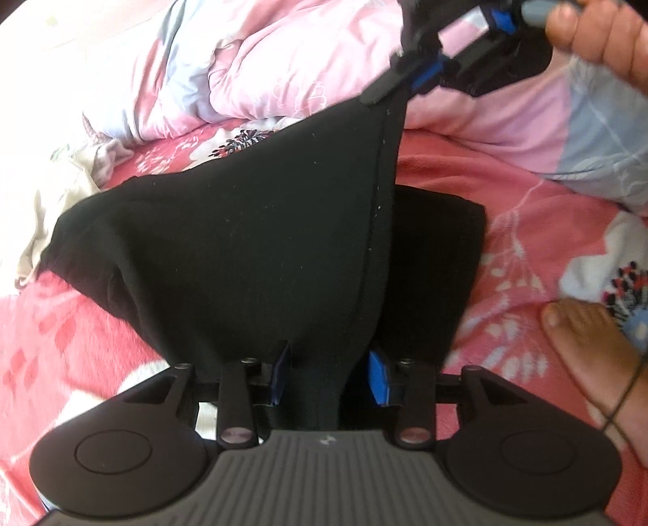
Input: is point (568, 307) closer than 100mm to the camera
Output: Nope
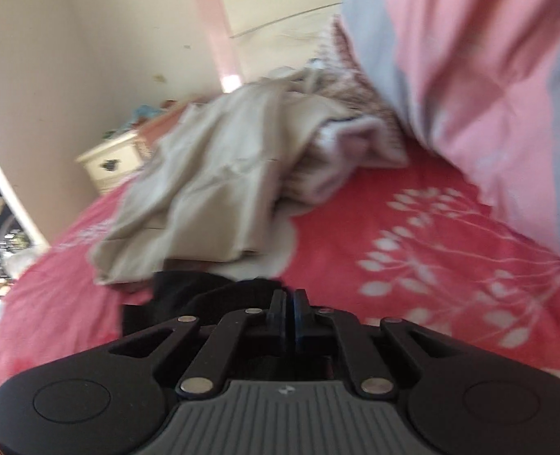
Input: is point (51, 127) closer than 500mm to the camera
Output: Nope
